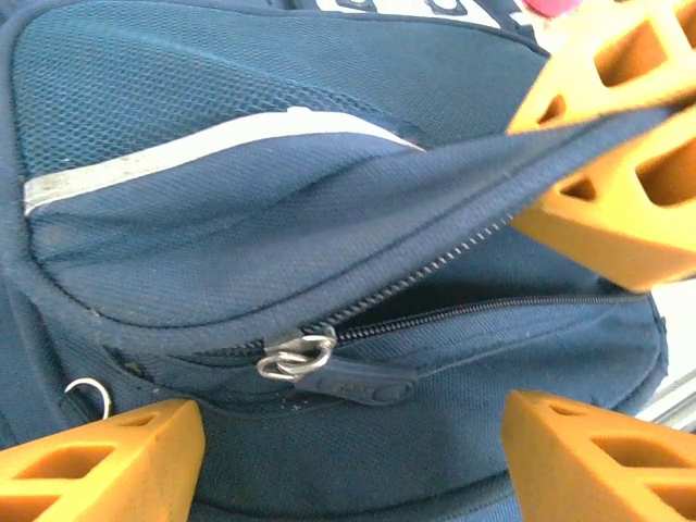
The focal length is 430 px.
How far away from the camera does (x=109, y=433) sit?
0.241 ft

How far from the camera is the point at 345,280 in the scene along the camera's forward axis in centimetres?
7.4

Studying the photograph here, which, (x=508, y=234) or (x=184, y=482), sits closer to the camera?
(x=184, y=482)

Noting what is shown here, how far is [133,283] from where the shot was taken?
0.075 meters

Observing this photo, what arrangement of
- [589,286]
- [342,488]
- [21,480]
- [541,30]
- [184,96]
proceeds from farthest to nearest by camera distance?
1. [541,30]
2. [589,286]
3. [342,488]
4. [184,96]
5. [21,480]

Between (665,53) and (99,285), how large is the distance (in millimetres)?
106

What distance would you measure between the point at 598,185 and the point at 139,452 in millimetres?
91

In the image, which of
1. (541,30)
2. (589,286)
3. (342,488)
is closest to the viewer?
(342,488)

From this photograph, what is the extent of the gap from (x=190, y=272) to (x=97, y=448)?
3.4 centimetres

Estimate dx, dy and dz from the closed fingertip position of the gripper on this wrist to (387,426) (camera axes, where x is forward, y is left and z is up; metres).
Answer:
(0.016, -0.011, -0.010)

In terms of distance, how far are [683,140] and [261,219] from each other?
75 millimetres

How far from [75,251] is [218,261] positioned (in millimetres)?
26

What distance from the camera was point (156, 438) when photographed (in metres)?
0.074

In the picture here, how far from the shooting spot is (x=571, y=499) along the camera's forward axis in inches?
2.63

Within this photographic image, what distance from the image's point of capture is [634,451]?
0.235ft

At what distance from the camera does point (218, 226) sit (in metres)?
0.080

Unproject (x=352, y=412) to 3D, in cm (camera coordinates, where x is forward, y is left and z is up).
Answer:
(10.7, -0.2, -3.9)

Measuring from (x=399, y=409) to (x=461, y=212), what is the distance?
62 millimetres

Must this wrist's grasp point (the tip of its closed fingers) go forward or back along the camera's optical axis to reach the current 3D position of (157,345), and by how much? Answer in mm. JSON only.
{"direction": "back", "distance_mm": 22}

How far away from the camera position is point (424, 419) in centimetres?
11.2

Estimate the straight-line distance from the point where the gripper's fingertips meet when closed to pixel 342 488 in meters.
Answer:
0.025

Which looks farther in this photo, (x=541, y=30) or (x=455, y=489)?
(x=541, y=30)

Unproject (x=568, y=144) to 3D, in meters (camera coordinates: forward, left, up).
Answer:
(0.070, -0.037, 0.019)

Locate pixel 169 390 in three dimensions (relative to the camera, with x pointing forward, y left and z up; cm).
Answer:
(9.3, 3.8, -2.9)

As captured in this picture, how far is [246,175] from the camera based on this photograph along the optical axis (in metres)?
0.080

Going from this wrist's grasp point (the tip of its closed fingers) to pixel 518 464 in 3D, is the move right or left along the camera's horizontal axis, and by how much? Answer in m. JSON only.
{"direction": "right", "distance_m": 0.035}
